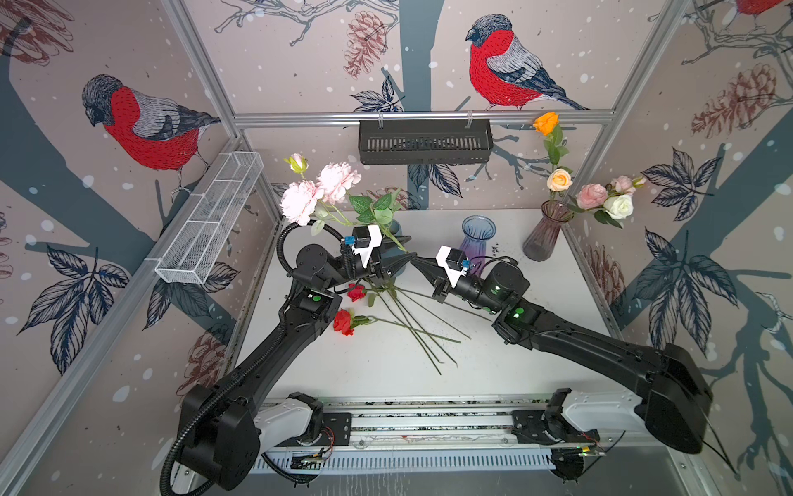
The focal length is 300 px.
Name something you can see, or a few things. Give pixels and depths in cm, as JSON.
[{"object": "white rose stem", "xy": [616, 208], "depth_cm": 66.8}, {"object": "pink carnation stem", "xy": [592, 196], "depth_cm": 82.9}, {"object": "mauve glass vase", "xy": [538, 245], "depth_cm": 106.2}, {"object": "orange rose stem", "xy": [546, 123], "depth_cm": 90.5}, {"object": "white wire mesh basket", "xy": [231, 178], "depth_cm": 91.9}, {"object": "black hanging wire basket", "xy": [398, 144], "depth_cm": 109.6}]
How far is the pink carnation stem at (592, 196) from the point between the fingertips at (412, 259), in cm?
55.6
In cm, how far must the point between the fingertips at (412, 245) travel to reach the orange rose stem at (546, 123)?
61.4
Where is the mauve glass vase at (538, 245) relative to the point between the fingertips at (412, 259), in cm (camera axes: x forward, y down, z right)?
40.8, -2.0, 45.6
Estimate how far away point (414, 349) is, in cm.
87.9
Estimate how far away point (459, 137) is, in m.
0.981
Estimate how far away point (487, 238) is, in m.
0.888
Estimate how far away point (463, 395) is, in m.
0.814
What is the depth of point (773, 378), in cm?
54.6
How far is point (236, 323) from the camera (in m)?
0.990
